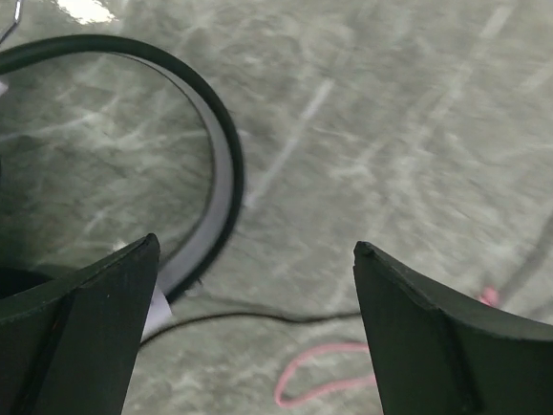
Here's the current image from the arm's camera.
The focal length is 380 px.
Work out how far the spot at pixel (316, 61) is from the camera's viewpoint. 24.0 centimeters or so.
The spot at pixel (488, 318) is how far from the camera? Roughly 7.5 centimeters.
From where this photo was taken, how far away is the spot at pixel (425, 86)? Roughly 27.8 centimeters from the viewpoint.
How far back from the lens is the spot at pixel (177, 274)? It's 23.0 centimeters away.
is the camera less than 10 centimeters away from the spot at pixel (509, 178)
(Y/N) N
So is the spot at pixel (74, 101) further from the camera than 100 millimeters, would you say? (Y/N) Y
